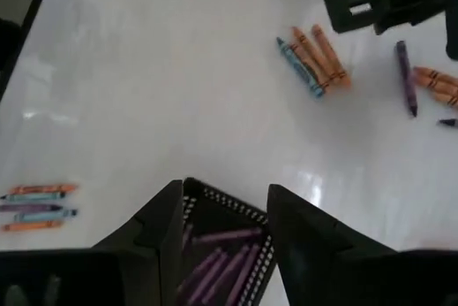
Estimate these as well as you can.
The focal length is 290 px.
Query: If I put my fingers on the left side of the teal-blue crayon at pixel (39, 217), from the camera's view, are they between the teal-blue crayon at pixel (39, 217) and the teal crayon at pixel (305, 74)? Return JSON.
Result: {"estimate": "no"}
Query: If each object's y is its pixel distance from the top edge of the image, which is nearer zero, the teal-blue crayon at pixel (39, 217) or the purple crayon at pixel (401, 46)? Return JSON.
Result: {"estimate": "the purple crayon"}
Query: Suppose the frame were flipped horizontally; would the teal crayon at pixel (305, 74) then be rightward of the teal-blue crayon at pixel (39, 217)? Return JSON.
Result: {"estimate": "no"}
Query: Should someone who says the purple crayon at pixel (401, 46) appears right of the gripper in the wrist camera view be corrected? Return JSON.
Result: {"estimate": "no"}
